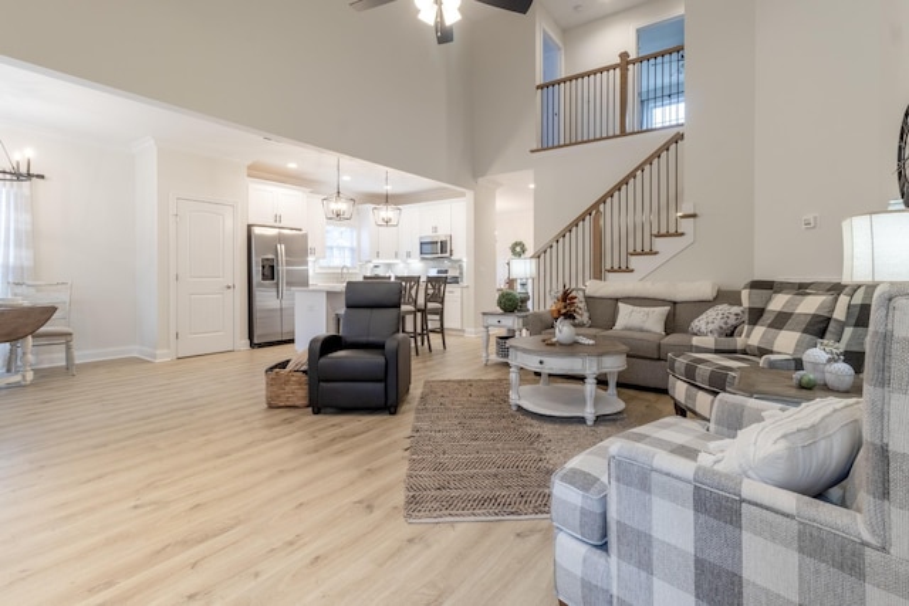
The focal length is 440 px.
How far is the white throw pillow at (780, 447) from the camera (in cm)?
95.6
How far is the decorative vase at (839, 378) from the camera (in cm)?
182.8
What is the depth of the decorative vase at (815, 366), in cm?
193.2
